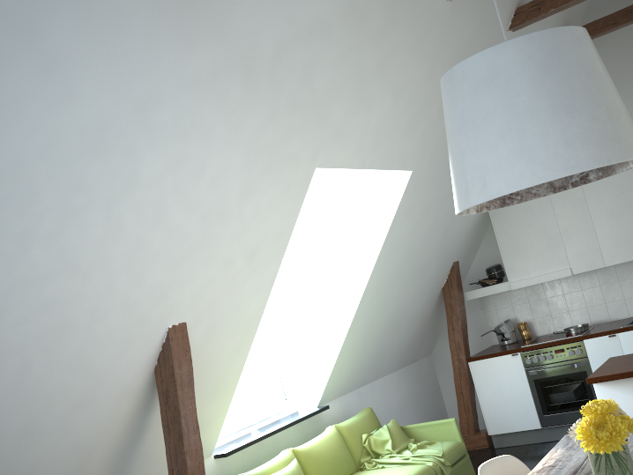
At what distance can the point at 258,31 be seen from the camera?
12.4 feet

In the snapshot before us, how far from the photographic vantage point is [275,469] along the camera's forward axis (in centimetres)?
534

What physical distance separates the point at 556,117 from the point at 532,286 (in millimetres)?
5716

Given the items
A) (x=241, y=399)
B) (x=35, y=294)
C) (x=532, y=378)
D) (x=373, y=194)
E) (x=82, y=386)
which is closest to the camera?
(x=35, y=294)

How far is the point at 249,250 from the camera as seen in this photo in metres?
4.60

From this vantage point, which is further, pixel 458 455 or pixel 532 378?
pixel 532 378

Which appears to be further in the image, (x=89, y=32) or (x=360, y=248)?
(x=360, y=248)

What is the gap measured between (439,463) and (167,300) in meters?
2.82

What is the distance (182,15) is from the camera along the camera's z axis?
333 centimetres

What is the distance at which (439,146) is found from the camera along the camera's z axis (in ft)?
20.6

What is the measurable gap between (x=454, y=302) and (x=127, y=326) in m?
4.60

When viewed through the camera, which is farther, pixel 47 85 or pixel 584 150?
pixel 47 85

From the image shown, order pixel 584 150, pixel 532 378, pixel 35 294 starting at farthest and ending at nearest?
pixel 532 378, pixel 35 294, pixel 584 150

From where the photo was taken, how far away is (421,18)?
509cm

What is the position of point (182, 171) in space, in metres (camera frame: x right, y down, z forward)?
(-0.65, -0.32, 3.77)

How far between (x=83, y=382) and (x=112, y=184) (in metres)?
1.08

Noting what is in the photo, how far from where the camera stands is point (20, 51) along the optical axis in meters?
2.74

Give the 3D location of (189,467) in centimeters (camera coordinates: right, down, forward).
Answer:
(-70, 127, 424)

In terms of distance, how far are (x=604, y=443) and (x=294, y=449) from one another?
3.17 metres

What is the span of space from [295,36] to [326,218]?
2.55m

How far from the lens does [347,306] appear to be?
6392 mm

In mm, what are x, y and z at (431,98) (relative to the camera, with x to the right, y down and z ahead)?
(825, -1001, 5742)

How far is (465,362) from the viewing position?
7.87m
